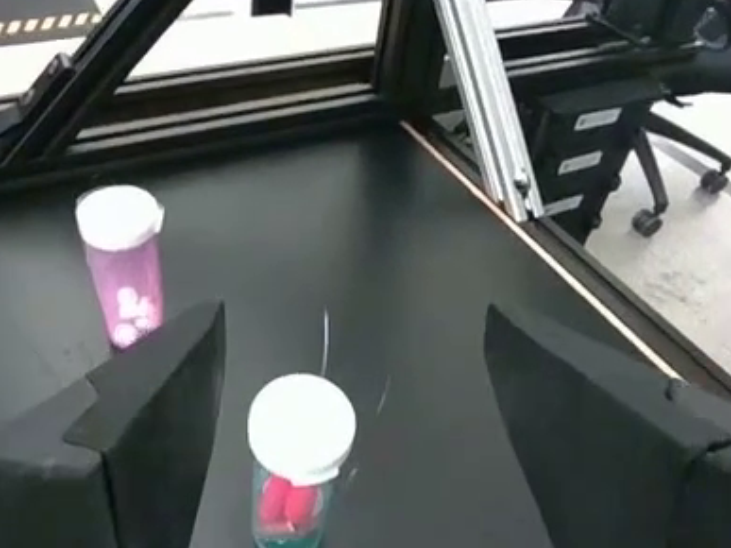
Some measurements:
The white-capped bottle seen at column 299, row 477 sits 53 mm from the gripper's fingertips.
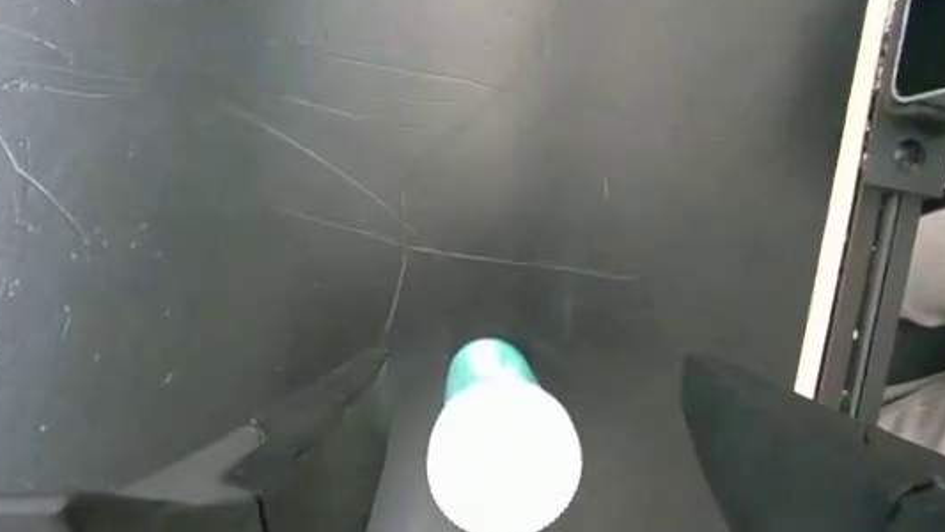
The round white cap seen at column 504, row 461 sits 18 mm from the gripper's fingertips.
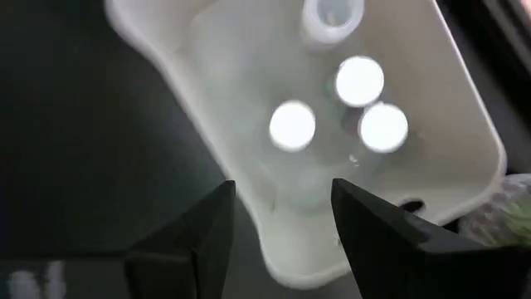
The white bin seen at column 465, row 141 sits 108 mm from the gripper's fingertips.
